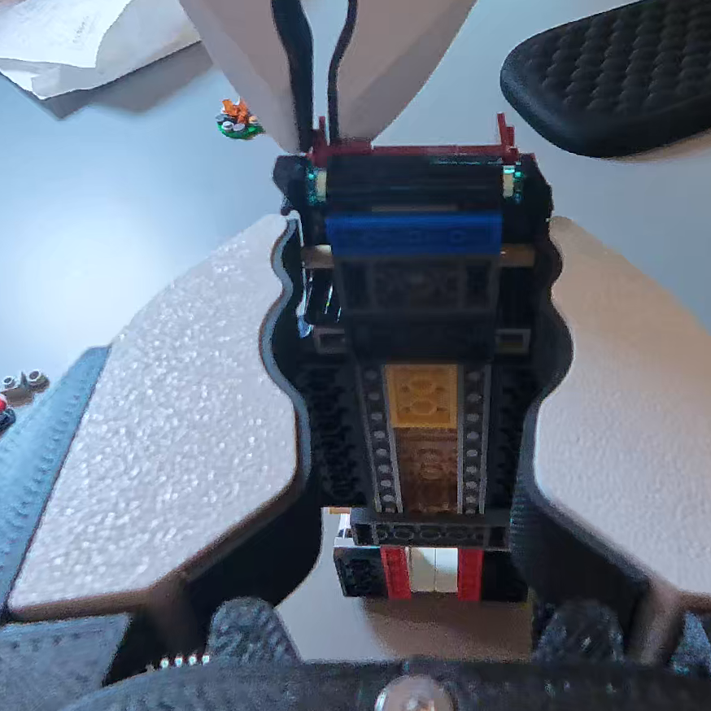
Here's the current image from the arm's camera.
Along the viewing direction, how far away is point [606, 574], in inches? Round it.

Depth: 3 in.

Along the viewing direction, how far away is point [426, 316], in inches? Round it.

Depth: 5 in.

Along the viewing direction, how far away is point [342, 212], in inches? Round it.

Depth: 5 in.

